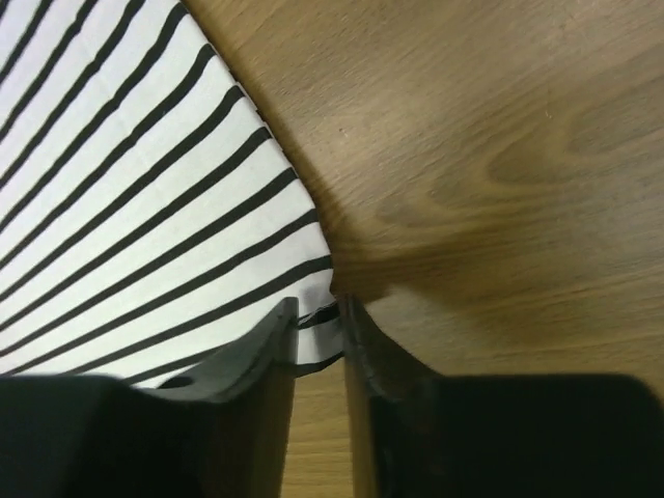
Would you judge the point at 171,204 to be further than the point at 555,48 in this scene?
Yes

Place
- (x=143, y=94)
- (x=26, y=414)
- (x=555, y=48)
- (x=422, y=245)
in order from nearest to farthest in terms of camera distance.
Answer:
(x=26, y=414) < (x=555, y=48) < (x=422, y=245) < (x=143, y=94)

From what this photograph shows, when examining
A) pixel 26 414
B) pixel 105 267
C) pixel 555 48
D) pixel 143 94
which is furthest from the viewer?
pixel 105 267

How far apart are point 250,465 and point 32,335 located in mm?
313

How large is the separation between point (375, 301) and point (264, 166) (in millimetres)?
70

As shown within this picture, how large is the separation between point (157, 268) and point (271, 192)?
0.301ft

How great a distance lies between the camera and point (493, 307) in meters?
0.14

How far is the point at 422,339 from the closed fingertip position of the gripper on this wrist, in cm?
4.5

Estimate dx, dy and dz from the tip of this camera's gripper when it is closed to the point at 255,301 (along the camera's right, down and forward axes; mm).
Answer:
(-32, 4, 44)

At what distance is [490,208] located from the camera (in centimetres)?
13.4

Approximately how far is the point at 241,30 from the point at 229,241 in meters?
0.09

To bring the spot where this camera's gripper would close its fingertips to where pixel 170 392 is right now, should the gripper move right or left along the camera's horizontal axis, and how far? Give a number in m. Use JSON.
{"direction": "left", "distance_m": 0.021}

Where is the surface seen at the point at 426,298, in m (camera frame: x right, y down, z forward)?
(0.035, 0.017, 0.155)

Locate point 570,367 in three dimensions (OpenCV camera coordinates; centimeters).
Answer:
(8.1, 4.0, 14.0)

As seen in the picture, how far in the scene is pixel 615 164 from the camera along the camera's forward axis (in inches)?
4.54

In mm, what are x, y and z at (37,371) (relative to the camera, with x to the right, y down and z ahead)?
(-238, 97, 326)

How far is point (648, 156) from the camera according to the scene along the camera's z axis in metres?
0.11

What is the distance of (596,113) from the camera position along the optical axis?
0.11 m

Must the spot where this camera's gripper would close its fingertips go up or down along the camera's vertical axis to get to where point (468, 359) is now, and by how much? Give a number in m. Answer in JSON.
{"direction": "down", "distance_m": 0.022}

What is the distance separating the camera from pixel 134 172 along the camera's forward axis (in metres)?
0.20

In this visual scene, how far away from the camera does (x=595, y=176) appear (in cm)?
11.9

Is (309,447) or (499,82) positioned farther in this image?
(309,447)

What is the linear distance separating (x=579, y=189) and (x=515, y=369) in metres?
0.07

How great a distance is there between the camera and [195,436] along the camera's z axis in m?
0.05

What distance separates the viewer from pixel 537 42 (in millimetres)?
114

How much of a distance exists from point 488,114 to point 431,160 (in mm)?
22

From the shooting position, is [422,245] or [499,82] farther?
[422,245]
